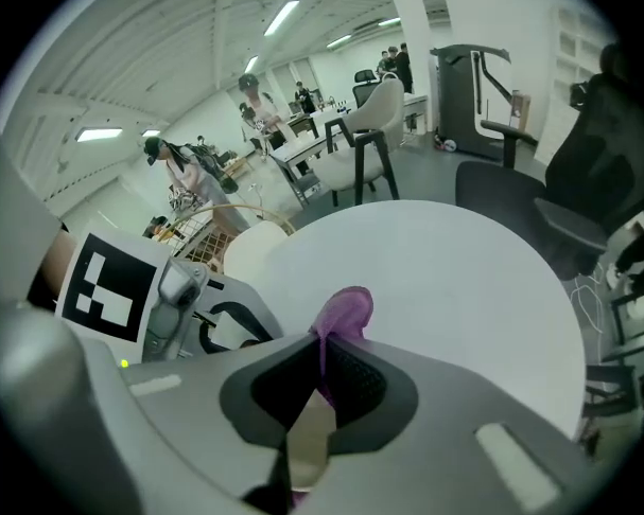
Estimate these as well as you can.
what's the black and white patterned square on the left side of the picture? A fiducial marker tag
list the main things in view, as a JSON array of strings ["gripper", "purple fabric item", "round white table", "fiducial marker", "office chairs", "people", "desks", "ceiling lights", "wire basket"]
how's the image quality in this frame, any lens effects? It's a bright indoor shot with strong fisheye distortion and dark corners.
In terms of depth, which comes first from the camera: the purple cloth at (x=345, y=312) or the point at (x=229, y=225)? purple cloth at (x=345, y=312)
